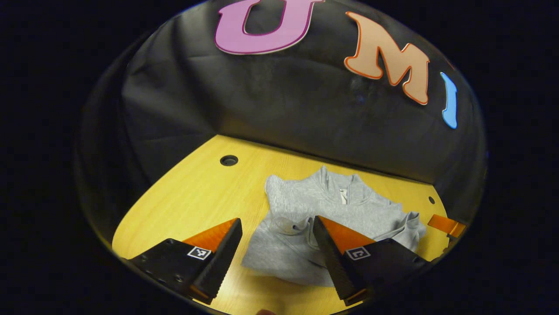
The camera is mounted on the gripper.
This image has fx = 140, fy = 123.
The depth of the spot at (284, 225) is 21.8 centimeters.
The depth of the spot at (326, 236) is 10.2 centimeters.
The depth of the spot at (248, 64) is 28.0 centimeters.
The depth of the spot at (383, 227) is 22.9 centimeters.
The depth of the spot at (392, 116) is 28.1 centimeters.
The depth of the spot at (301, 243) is 19.6 centimeters.
